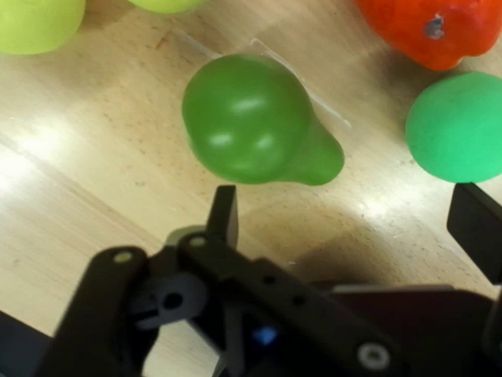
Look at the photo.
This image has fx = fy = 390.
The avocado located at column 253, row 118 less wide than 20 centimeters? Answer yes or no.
yes
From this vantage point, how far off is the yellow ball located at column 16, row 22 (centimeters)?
16.9 centimeters
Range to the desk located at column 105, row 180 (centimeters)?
24.6 centimeters
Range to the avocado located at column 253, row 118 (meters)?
0.181 meters
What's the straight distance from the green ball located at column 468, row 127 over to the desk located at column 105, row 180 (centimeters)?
21.3 centimeters
